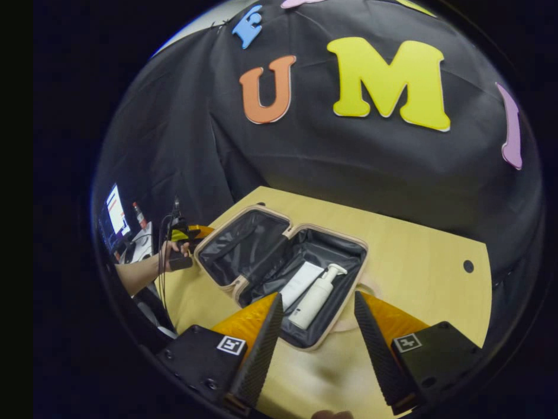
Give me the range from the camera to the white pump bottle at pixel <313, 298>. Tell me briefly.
14.6 inches, roughly.
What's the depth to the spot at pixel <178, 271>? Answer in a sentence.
I'd estimate 21.8 inches.
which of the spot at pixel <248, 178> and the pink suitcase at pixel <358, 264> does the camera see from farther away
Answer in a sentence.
That would be the spot at pixel <248, 178>.
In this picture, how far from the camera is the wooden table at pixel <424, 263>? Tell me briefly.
Roughly 16.0 inches from the viewpoint.
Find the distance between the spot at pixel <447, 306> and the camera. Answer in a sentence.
The camera is 10.7 inches from the spot at pixel <447, 306>.
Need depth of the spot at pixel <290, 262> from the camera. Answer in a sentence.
The camera is 19.5 inches from the spot at pixel <290, 262>.
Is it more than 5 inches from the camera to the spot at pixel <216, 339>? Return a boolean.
false
